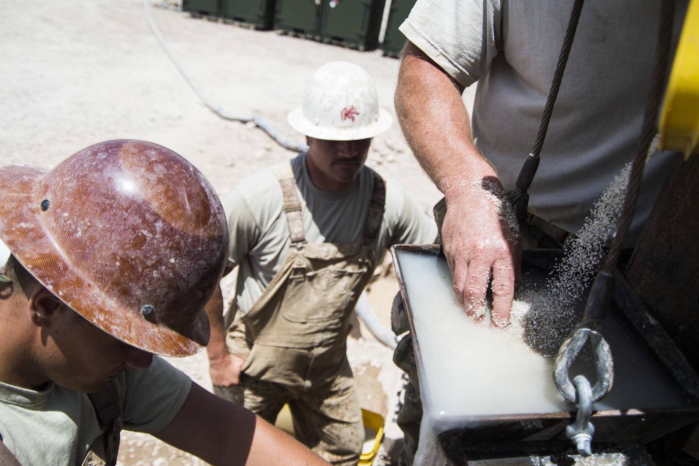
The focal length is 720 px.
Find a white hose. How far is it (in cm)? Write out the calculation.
Pixel: (374, 322)
Opposite edges: (358, 299), (394, 347)
Size in the image = √((394 - 358)² + (347 - 299)²) = 60 px
True size ≈ 22.8 cm
Depth = focal length · true size / size in the image = 720 · 22.8 / 60 = 273.6 cm
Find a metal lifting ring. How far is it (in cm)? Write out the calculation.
Pixel: (597, 357)
Opposite edges: (576, 402), (586, 326)
Size in the image = √((586 - 576)² + (402 - 326)²) = 77 px
True size ≈ 10.3 cm
Depth = focal length · true size / size in the image = 720 · 10.3 / 77 = 96.3 cm
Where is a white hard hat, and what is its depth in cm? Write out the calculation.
Pixel: (340, 104)
Opposite edges: (289, 112), (386, 110)
Size in the image = √((386 - 289)² + (112 - 110)²) = 97 px
True size ≈ 26.3 cm
Depth = focal length · true size / size in the image = 720 · 26.3 / 97 = 195.2 cm
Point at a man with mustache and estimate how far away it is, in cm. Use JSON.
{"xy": [309, 273], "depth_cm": 192.9}
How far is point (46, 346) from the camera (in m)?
1.166
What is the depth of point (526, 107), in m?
1.370
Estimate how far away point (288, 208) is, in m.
1.910
